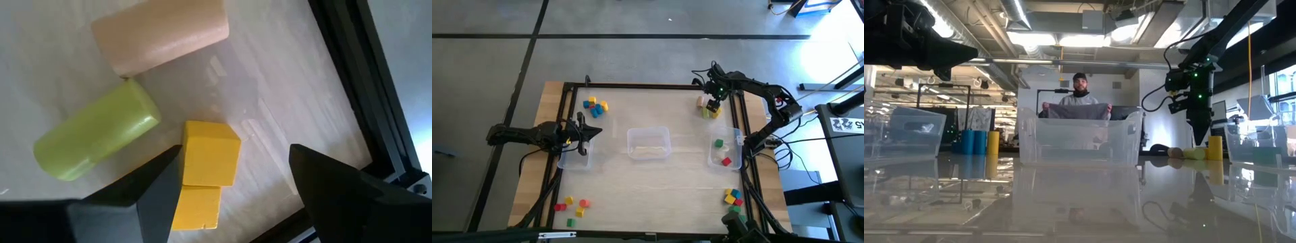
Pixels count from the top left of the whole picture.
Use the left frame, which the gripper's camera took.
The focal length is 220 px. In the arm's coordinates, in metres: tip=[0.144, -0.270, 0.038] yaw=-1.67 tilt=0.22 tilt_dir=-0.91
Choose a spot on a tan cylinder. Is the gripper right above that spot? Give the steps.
Tan cylinder: at (159, 34)
Spot straight below the gripper: (228, 148)
Error right in the image ≈ -0.036 m
Error up in the image ≈ 0.060 m
Image right, in the arm's axes = (cos(yaw), sin(yaw)) = (cos(-1.67), sin(-1.67)) = (-0.099, -0.995)
Image up, in the arm's axes = (-sin(yaw), cos(yaw)) = (0.995, -0.099)
Move = error right × image right + error up × image up = -0.036 × (-0.099, -0.995) + 0.060 × (0.995, -0.099) = (0.063, 0.030) m
Target = tip + move = (0.144, -0.270) + (0.063, 0.030) = (0.207, -0.240) m
Distance to move = √(0.063² + 0.030²) = 0.070 m
Lined up (within 0.02 m)? 0.070 ≥ 0.02, so no
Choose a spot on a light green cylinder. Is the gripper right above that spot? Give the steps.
Light green cylinder: at (94, 140)
Spot straight below the gripper: (228, 148)
Error right in the image ≈ -0.071 m
Error up in the image ≈ 0.007 m
Image right, in the arm's axes = (cos(yaw), sin(yaw)) = (cos(-1.67), sin(-1.67)) = (-0.099, -0.995)
Image up, in the arm's axes = (-sin(yaw), cos(yaw)) = (0.995, -0.099)
Move = error right × image right + error up × image up = -0.071 × (-0.099, -0.995) + 0.007 × (0.995, -0.099) = (0.014, 0.070) m
Target = tip + move = (0.144, -0.270) + (0.014, 0.070) = (0.158, -0.200) m
Distance to move = √(0.014² + 0.070²) = 0.071 m
Lined up (within 0.02 m)? 0.071 ≥ 0.02, so no
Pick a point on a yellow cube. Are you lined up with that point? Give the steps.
Yellow cube: at (210, 153)
Spot straight below the gripper: (228, 148)
Error right in the image ≈ -0.011 m
Error up in the image ≈ -0.002 m
Image right, in the arm's axes = (cos(yaw), sin(yaw)) = (cos(-1.67), sin(-1.67)) = (-0.099, -0.995)
Image up, in the arm's axes = (-sin(yaw), cos(yaw)) = (0.995, -0.099)
Move = error right × image right + error up × image up = -0.011 × (-0.099, -0.995) + (-0.002) × (0.995, -0.099) = (-0.001, 0.011) m
Target = tip + move = (0.144, -0.270) + (-0.001, 0.011) = (0.143, -0.259) m
Distance to move = √((-0.001)² + 0.011²) = 0.011 m
Lined up (within 0.02 m)? 0.011 < 0.02, so yes
